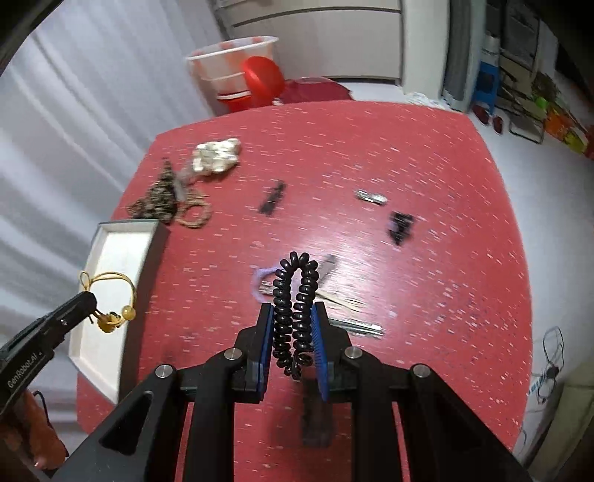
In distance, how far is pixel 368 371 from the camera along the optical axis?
0.210 feet

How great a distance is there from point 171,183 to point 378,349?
0.37 meters

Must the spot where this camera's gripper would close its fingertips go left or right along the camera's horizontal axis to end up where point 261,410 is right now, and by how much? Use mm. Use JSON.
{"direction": "left", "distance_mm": 32}

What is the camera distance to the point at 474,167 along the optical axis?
0.838 feet

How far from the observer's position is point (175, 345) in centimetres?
25.0

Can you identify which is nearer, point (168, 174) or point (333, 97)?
point (168, 174)

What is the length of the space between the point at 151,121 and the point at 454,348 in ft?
3.30

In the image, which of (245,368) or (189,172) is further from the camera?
(189,172)

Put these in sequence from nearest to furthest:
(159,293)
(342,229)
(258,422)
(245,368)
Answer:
(245,368) → (258,422) → (342,229) → (159,293)

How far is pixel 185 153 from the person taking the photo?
409mm

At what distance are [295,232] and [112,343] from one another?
343 millimetres

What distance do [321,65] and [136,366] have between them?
1.82 meters

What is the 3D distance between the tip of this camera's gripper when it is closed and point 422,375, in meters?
0.08

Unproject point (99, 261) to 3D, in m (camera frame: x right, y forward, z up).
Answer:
(-0.393, 0.347, -0.017)

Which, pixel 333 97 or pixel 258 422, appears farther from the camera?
pixel 333 97

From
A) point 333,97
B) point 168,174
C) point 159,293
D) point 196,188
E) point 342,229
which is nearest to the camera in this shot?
point 342,229

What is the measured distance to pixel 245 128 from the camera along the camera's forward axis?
393 millimetres

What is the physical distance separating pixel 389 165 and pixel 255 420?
366 mm

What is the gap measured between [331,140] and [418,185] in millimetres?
153

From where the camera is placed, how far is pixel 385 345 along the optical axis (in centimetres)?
20.3

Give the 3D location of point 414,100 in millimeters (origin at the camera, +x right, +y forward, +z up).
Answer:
(836, 1111, 1030)

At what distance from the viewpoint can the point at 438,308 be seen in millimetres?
203

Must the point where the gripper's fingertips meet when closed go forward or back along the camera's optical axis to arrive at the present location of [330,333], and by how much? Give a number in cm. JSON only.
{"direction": "back", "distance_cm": 4.1}

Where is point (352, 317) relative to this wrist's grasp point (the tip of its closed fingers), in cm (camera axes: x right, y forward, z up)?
(6.2, 9.2, -2.9)

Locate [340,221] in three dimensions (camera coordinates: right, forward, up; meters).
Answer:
(0.060, 0.268, 0.038)

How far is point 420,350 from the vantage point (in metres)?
0.19

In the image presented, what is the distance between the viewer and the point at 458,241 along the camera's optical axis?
8.79 inches
